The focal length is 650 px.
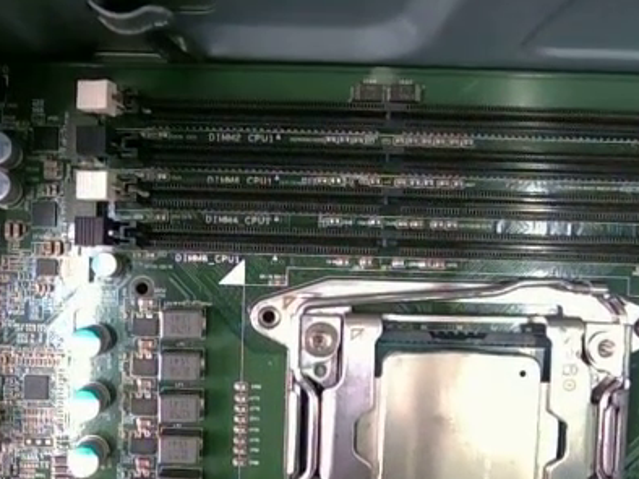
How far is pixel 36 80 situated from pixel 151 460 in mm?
100

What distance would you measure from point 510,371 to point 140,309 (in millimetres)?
91

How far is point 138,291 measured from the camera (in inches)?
6.20

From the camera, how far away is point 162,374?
0.494 feet

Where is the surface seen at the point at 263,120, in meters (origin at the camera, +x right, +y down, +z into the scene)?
(-0.014, -0.029, 0.162)

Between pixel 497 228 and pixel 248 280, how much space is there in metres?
0.06

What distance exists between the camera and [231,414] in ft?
0.52

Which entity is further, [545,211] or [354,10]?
[545,211]

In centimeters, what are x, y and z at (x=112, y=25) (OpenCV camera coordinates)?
(-4.6, -4.7, 14.3)

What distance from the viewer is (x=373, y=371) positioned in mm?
155

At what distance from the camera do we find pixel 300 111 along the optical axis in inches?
6.42

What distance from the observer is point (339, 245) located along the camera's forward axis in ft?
0.53

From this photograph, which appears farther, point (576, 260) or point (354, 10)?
point (576, 260)

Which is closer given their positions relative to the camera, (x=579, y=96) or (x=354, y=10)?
(x=354, y=10)

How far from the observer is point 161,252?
0.520 ft

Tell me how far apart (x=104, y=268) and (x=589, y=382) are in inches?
4.73

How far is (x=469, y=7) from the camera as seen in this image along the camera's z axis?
140 mm

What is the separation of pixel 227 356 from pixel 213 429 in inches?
0.75

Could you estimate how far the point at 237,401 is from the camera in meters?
0.16

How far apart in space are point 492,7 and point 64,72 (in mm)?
100

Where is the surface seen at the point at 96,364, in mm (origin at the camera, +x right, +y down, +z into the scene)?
(-56, 31, 155)
